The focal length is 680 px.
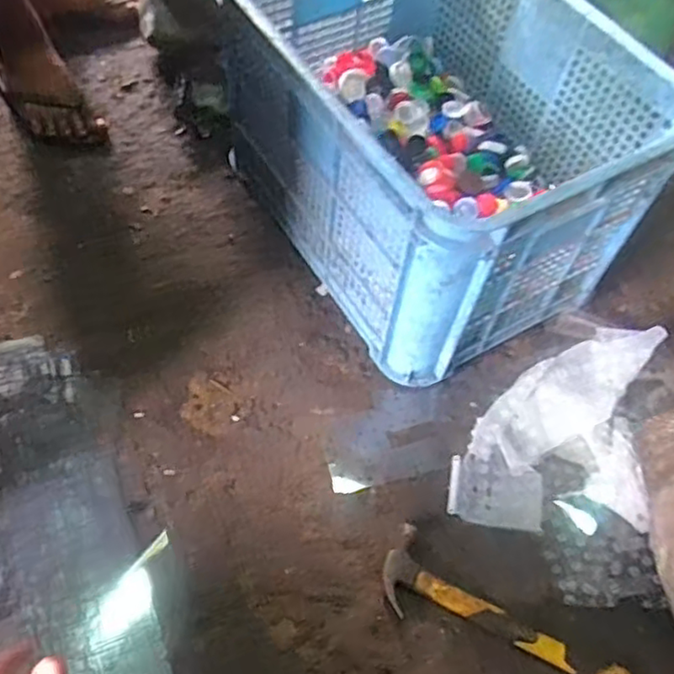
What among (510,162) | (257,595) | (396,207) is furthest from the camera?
(510,162)

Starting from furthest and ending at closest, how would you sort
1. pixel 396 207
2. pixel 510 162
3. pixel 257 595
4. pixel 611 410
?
1. pixel 510 162
2. pixel 611 410
3. pixel 257 595
4. pixel 396 207

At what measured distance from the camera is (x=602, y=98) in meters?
0.820

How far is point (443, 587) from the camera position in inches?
28.65

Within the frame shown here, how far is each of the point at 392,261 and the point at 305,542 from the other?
1.104ft

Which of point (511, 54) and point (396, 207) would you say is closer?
point (396, 207)

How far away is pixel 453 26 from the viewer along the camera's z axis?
96.3 cm

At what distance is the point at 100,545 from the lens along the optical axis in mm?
720

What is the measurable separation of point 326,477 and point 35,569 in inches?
13.45

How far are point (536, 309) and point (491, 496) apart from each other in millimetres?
257

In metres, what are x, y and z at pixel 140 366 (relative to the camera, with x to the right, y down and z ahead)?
(-0.254, 0.039, 0.862)

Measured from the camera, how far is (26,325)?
86.9cm

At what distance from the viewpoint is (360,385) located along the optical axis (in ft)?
2.874

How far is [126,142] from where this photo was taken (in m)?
1.033

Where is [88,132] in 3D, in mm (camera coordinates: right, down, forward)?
(-373, -305, 1021)

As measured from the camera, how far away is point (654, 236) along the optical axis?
97.7cm

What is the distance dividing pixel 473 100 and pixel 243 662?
793 millimetres

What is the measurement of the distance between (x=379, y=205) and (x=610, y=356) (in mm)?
404

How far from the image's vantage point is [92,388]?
0.823 meters

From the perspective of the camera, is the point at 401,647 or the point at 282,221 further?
the point at 282,221

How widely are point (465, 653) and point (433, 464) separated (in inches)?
8.47

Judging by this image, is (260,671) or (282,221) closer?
(260,671)

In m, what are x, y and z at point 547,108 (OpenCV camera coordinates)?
(0.267, -0.289, 0.894)
